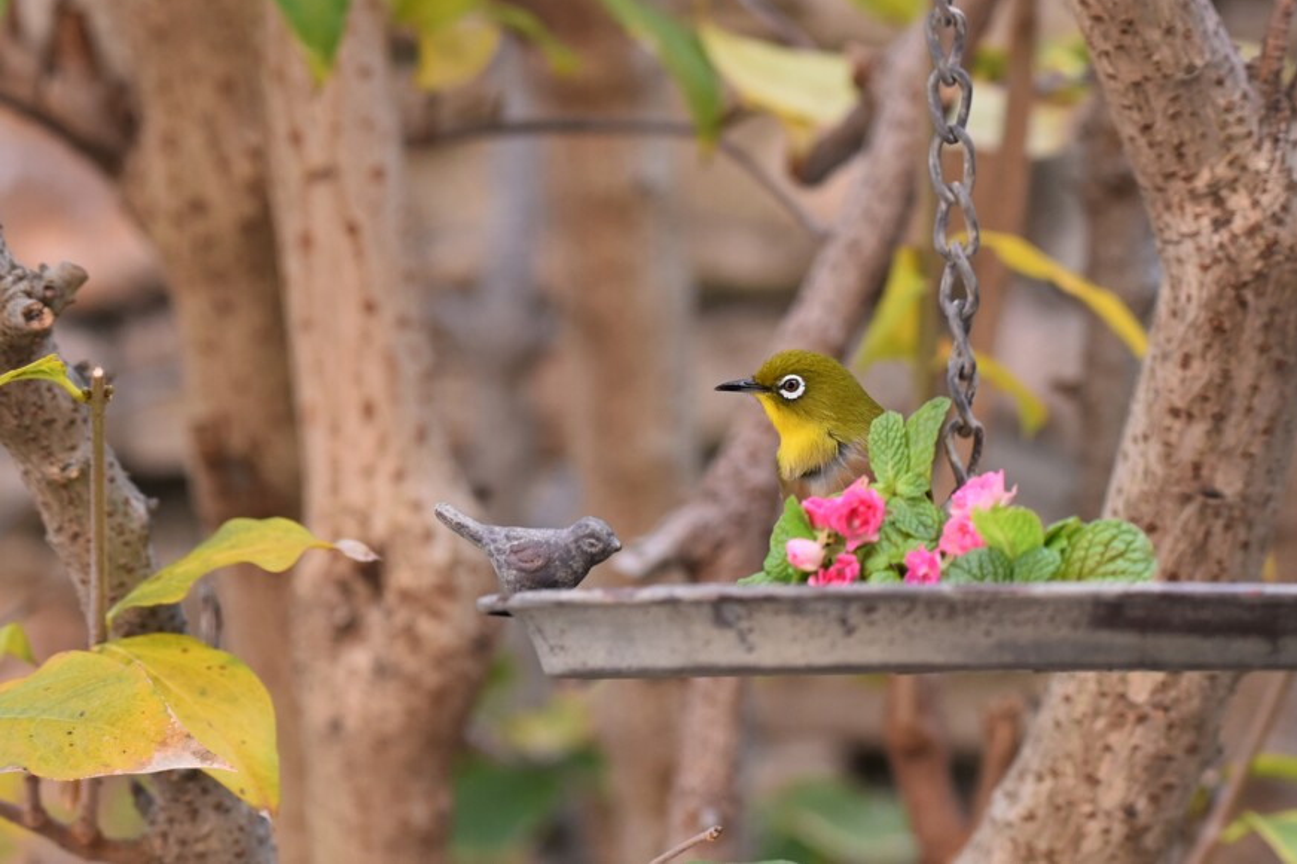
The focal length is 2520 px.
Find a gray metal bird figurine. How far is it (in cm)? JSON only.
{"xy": [533, 552], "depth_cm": 54.9}
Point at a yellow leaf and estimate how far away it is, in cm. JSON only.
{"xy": [237, 549], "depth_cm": 64.3}
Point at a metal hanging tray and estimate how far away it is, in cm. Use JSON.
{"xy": [967, 628], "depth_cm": 52.3}
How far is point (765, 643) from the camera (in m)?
0.522
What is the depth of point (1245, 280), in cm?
65.4
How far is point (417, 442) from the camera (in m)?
0.838
